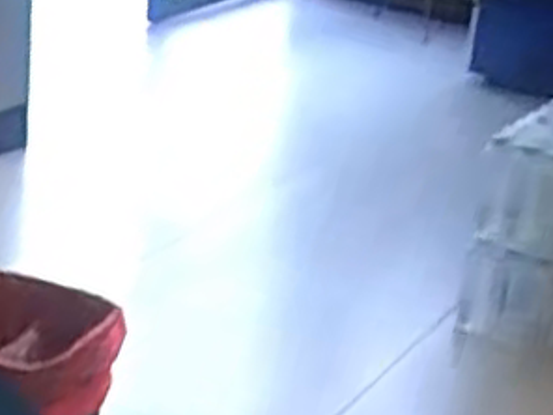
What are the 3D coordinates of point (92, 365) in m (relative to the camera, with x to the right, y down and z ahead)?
(-0.237, 0.203, 1.643)

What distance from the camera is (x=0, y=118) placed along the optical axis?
2.87 m

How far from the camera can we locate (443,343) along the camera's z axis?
7.585 feet

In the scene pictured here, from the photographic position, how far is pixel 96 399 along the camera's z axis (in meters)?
1.68

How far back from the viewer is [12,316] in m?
1.73

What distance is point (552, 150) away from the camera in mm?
2371

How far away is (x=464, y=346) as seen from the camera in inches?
91.15

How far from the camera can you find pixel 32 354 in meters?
1.72

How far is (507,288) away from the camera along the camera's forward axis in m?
2.26

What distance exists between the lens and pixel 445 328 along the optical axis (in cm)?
231.9
